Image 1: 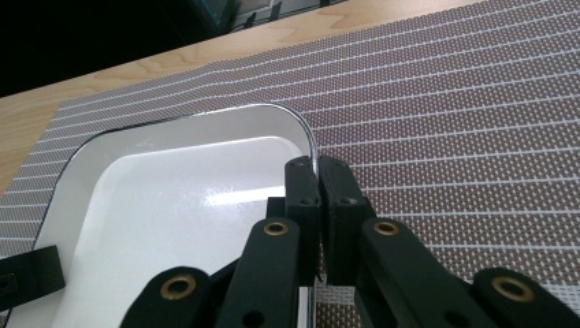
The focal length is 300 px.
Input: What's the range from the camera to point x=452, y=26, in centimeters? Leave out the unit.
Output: 16.7
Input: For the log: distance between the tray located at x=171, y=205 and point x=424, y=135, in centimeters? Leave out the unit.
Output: 13.9
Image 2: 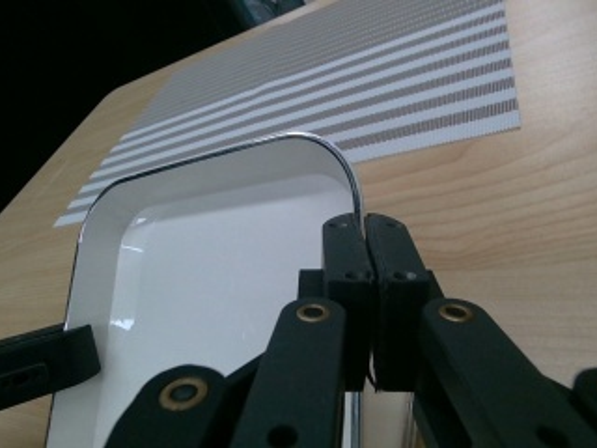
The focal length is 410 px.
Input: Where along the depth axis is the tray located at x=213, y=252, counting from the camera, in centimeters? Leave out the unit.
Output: 18.4
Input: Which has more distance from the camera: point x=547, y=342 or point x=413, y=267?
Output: point x=547, y=342
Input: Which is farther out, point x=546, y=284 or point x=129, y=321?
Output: point x=129, y=321
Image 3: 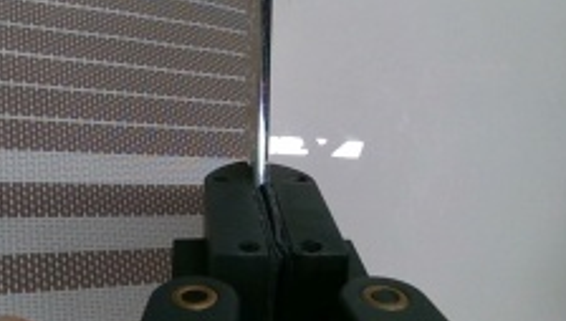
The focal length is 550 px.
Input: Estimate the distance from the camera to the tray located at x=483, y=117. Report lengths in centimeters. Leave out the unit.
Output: 17.2
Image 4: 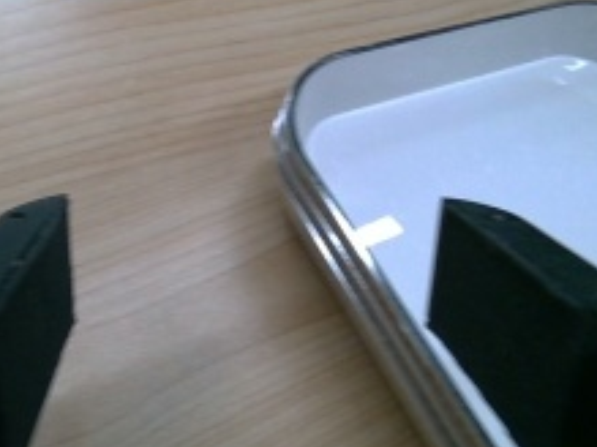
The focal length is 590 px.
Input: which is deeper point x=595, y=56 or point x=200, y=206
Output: point x=595, y=56
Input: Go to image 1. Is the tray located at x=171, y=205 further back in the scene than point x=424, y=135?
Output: yes
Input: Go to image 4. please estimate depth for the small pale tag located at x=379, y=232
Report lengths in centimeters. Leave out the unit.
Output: 17.0
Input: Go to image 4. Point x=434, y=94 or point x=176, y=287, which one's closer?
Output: point x=176, y=287
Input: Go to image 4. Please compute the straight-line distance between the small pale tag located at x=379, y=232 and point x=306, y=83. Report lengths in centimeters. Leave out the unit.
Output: 4.6
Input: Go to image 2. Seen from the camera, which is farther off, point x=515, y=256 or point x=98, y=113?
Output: point x=98, y=113
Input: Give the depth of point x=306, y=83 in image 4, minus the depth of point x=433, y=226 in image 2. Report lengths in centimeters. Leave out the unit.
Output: -3.4
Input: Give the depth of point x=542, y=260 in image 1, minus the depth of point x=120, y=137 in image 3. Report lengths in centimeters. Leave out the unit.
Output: -8.3
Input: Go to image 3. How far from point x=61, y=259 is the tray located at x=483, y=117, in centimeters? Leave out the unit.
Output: 13.1
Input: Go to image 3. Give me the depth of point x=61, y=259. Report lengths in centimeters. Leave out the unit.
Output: 15.4
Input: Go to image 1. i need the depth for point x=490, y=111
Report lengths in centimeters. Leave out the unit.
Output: 13.3
